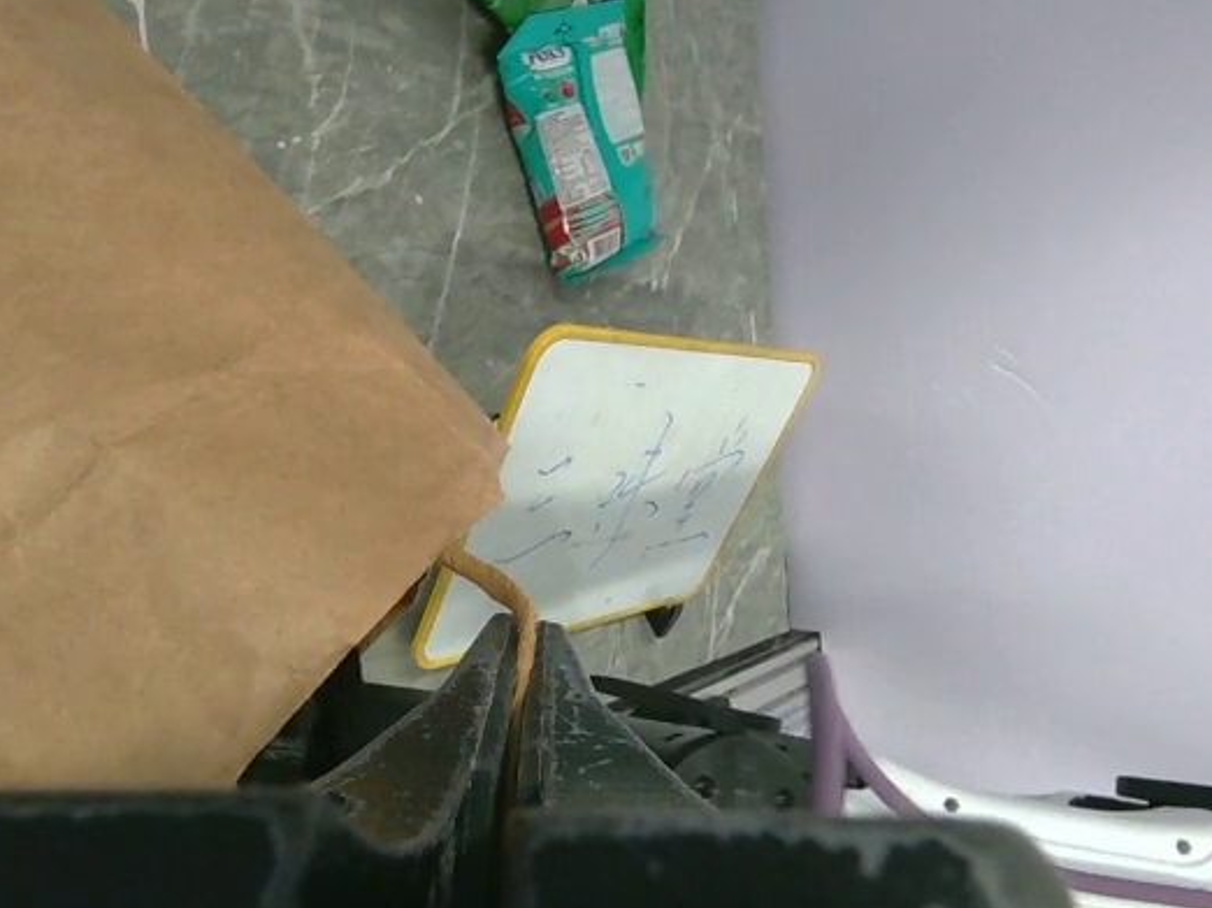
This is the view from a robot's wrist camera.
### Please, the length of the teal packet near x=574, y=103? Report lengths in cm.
approximately 16 cm

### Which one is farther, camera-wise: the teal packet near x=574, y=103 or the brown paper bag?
the teal packet

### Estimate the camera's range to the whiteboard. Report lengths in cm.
approximately 54 cm

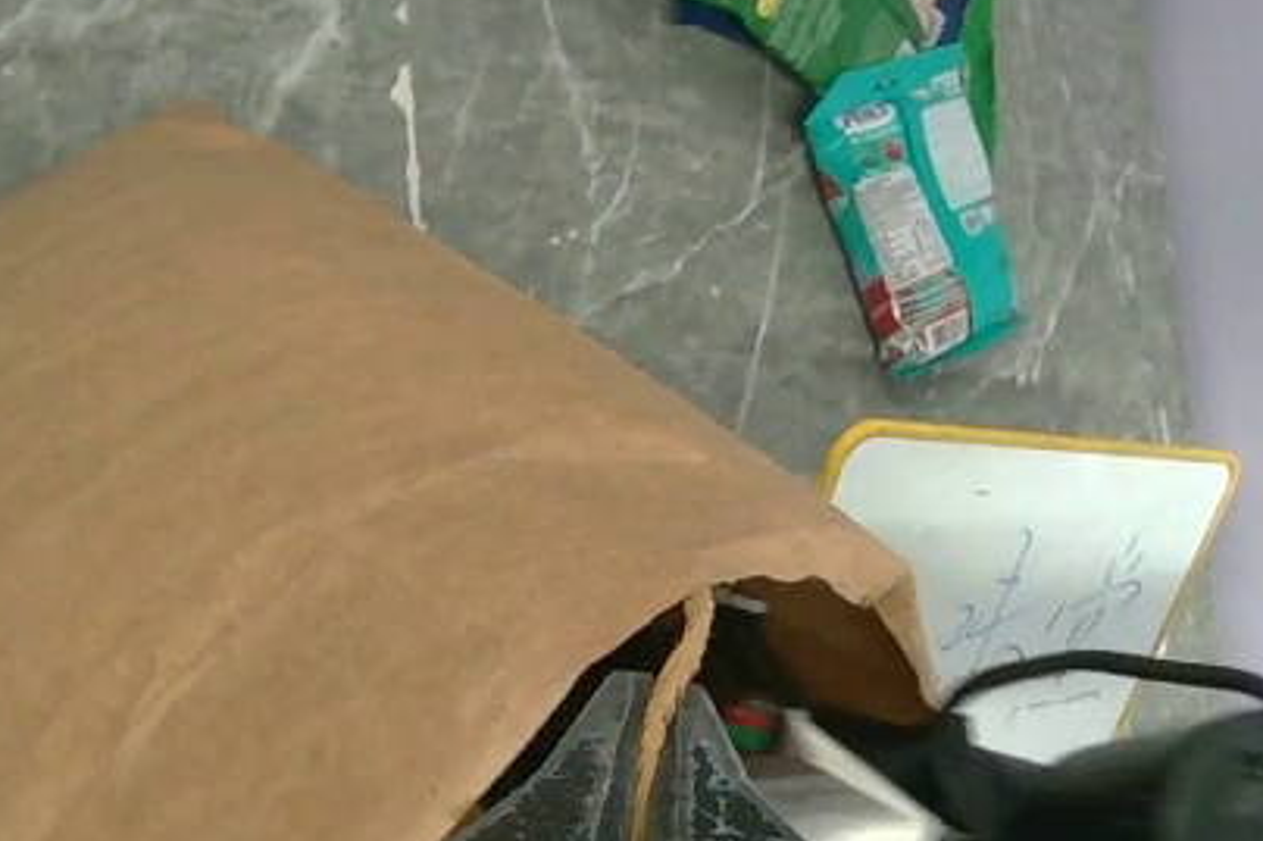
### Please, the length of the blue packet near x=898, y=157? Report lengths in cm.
approximately 16 cm

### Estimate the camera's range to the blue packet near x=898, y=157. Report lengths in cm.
approximately 67 cm

